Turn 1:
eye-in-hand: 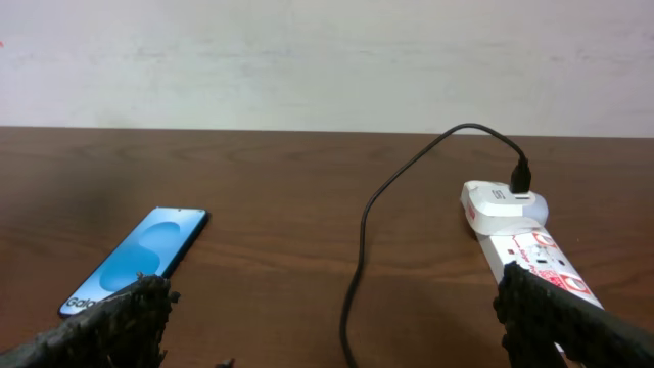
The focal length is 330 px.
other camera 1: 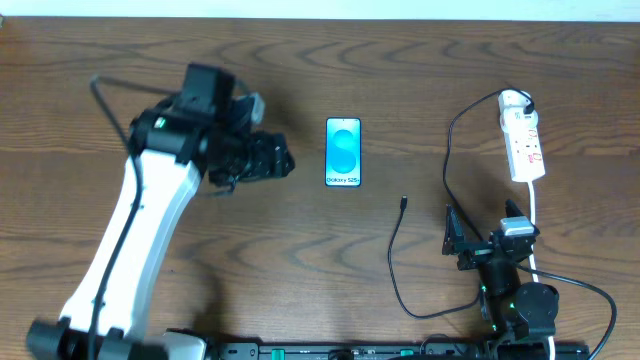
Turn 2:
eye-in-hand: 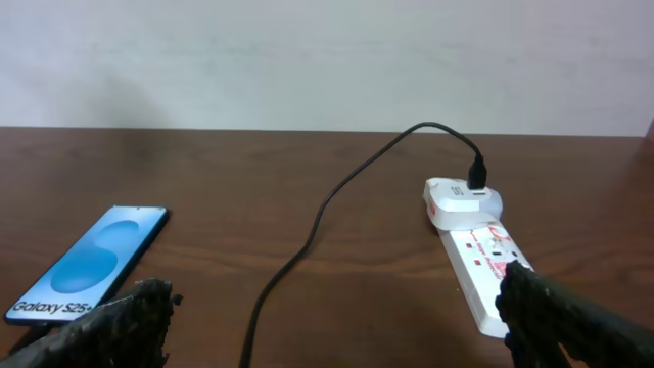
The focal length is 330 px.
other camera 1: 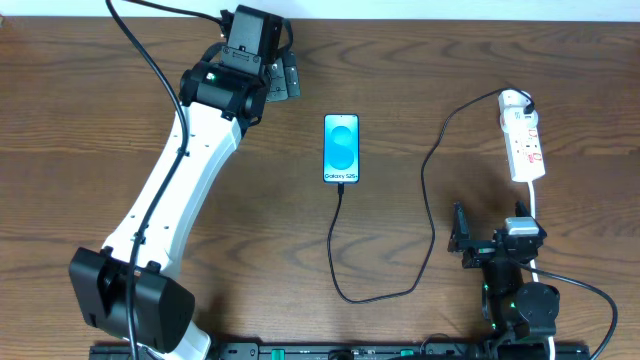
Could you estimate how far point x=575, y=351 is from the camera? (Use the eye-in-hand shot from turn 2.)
about 0.066 m
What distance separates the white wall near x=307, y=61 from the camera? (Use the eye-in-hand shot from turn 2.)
about 0.562 m
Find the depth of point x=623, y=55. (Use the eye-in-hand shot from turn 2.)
about 0.544 m
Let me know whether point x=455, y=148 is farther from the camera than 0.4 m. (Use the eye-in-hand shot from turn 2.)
yes
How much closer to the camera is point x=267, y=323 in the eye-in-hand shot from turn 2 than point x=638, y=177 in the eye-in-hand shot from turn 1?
0.176 m
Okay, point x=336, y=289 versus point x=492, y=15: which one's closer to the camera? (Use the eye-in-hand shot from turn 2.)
point x=336, y=289
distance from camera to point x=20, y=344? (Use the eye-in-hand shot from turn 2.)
about 0.255 m
